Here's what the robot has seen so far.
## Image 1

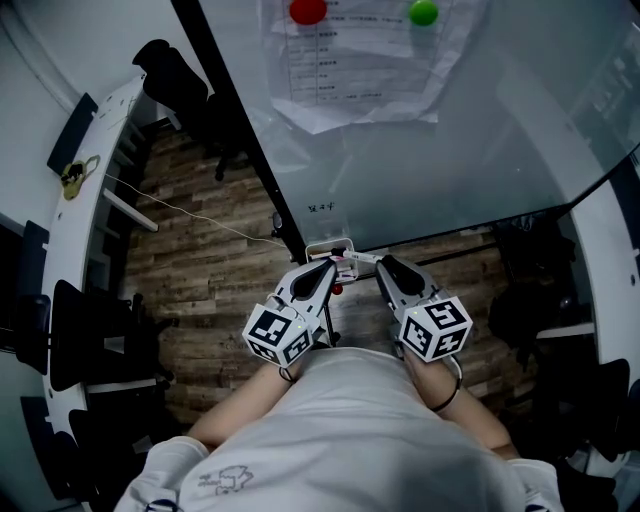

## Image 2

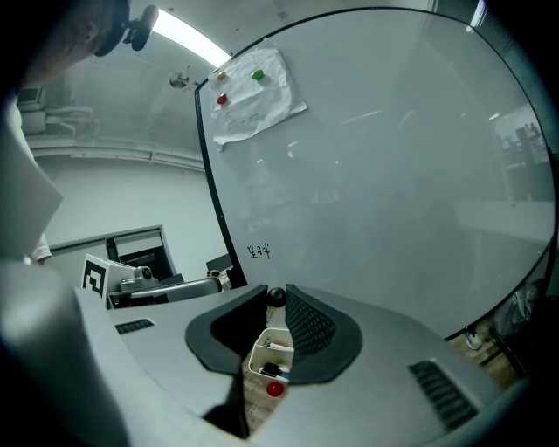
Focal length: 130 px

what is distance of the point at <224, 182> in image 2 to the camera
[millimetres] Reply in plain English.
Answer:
The z-distance from the camera to the point at <224, 182> in image 2 is 261 mm.
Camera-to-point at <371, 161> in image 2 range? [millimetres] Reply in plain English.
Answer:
Seen from the camera, the point at <371, 161> in image 2 lies at a depth of 158 mm.
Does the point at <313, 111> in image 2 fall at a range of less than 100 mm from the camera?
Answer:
no
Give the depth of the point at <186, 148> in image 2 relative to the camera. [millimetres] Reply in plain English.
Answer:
Relative to the camera, the point at <186, 148> in image 2 sits at a depth of 2258 mm.
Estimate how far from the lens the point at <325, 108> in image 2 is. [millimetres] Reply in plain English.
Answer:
The point at <325, 108> in image 2 is at a depth of 170 mm.
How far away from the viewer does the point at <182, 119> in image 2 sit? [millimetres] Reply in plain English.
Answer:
The range from the camera to the point at <182, 119> in image 2 is 1715 mm.
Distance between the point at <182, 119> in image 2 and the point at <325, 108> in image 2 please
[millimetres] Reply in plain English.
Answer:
The segment joining the point at <182, 119> in image 2 and the point at <325, 108> in image 2 has a length of 2925 mm.
